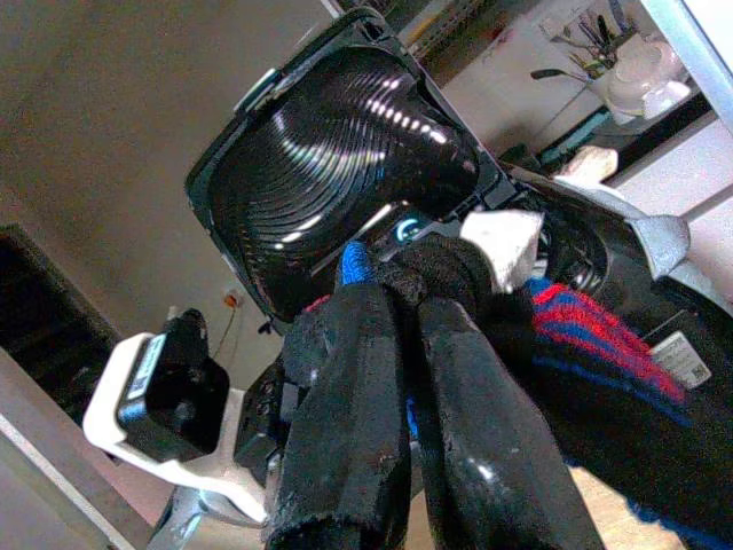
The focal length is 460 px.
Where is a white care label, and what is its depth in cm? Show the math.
Location: (672, 354)
Opposite edges: (664, 341), (696, 385)
Apparent size = √((696 - 664)² + (385 - 341)²) = 54 px
True size ≈ 4.1 cm
Depth = focal length × true size / apparent size = 460 × 4.1 / 54 = 34.9 cm
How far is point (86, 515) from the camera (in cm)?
50.9
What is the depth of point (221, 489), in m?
0.186
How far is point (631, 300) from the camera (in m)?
0.365
